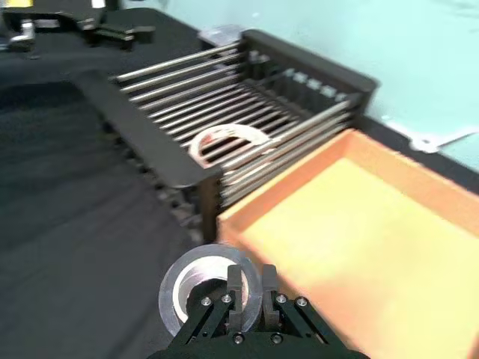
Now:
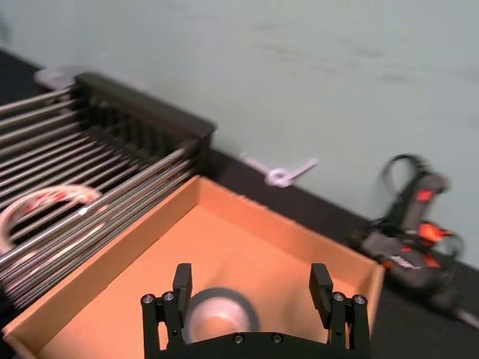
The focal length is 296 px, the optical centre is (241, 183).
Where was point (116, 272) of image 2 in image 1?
[281, 198]
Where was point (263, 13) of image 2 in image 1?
out of view
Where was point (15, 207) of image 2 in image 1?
[204, 136]
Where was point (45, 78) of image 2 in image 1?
[207, 36]
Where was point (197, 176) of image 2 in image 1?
[352, 130]
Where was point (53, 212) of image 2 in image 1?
[227, 145]
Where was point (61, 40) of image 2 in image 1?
[219, 2]
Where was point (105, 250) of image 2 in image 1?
[282, 176]
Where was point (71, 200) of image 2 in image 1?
[239, 137]
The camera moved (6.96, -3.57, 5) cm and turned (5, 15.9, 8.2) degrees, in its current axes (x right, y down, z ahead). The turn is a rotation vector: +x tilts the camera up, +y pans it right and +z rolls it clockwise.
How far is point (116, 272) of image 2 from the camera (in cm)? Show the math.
In image 1: (281, 198)
Lens distortion: small
With the camera's turn undone = (281, 198) rotated by (-5, -15.9, -8.2) degrees = (202, 224)
Shift in x = 202 − 116 = 86 px
Pixels from centre = 202 − 241 = -39 px
Depth = (focal length × move right − pixels from centre × move ahead) ÷ shift = (296 × 6.96 − (-39) × 5) ÷ 86 = (2060.16 − (-195)) ÷ 86 = 2255.16 ÷ 86 = 26.2 cm
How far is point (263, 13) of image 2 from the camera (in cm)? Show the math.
In image 1: out of view, so can't triangulate
Depth by eye ≈ 30.2 cm
